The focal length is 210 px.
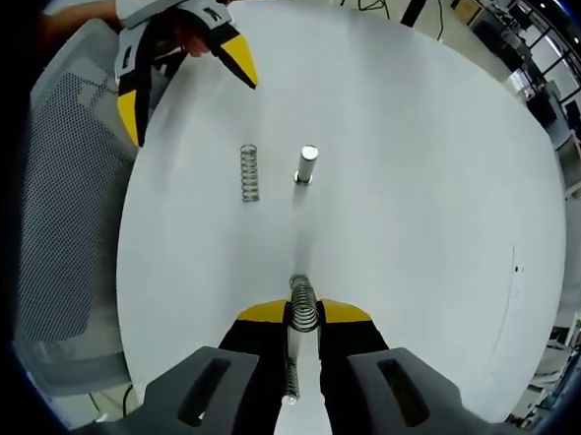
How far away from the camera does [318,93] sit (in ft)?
0.675

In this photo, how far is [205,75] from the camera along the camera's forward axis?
210 millimetres

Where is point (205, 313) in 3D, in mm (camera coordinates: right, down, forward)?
(-79, 89, 167)

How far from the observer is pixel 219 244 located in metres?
0.178

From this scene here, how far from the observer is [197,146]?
193 millimetres

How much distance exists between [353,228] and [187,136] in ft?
0.643

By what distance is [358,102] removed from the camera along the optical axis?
0.206 meters

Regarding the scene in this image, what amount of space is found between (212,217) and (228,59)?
137mm

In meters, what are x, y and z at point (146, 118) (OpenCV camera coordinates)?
(-0.117, -0.078, 0.124)

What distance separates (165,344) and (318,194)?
8.75 inches

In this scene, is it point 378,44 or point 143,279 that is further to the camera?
point 378,44

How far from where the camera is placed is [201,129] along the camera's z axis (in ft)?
0.644

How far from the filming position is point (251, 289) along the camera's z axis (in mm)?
172

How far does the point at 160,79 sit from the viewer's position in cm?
20.0

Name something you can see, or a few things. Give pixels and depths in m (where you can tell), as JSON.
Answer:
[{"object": "pin", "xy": [290, 374]}, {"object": "spring", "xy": [302, 306], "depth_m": 0.113}]

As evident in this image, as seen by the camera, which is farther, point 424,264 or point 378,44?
point 378,44

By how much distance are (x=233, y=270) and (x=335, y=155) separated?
0.143m

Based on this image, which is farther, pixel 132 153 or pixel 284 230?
pixel 132 153
